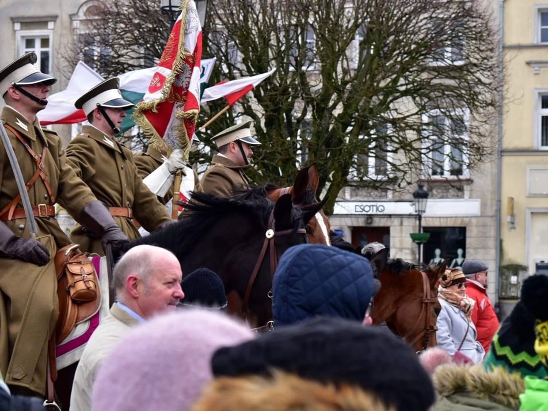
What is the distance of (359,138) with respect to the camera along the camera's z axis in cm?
1937

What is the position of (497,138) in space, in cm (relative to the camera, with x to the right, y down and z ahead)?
(731, -219, 2770)

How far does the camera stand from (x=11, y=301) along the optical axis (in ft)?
16.0

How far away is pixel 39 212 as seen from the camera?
5363 mm

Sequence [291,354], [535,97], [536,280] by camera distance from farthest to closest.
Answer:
[535,97]
[536,280]
[291,354]

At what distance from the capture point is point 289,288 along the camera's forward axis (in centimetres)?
246

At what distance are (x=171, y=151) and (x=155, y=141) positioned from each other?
16 centimetres

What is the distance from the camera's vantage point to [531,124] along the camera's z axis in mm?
27758

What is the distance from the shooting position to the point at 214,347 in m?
1.54

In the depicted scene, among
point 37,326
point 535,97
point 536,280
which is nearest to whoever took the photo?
point 536,280

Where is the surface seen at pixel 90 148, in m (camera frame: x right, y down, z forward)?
(-1.37, -0.43, 6.32)

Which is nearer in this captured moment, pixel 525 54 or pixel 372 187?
pixel 372 187

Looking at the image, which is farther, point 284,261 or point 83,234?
point 83,234

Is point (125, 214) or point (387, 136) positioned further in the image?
point (387, 136)

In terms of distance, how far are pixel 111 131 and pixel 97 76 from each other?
4231 mm

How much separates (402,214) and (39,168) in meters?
23.6

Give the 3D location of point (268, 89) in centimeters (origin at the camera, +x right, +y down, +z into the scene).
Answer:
(-12, -262, 1916)

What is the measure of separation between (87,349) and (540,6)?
27.5 meters

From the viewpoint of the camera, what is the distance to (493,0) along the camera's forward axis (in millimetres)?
27793

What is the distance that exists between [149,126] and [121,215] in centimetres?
163

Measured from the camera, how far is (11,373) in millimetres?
4793

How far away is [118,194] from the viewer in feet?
20.8

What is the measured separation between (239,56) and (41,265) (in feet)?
56.2
